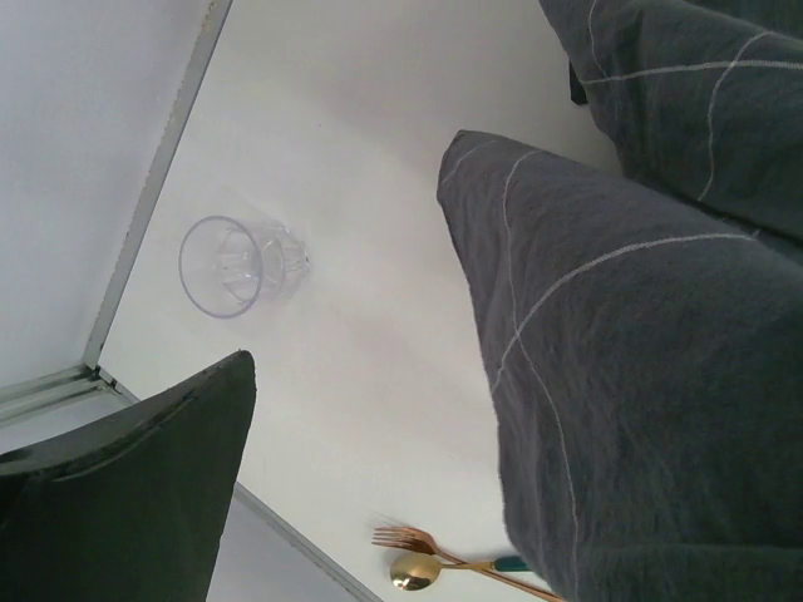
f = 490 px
required lateral move for the gold spoon at pixel (414, 571): right
gripper advance needed to reach the copper fork at pixel (405, 538) (centimetres): 4
